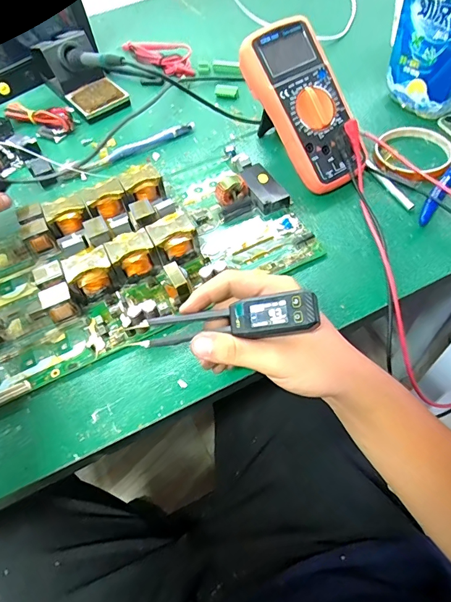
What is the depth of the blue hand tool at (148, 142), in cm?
50.8
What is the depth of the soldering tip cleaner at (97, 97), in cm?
57.1
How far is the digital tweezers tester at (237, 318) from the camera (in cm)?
27.9
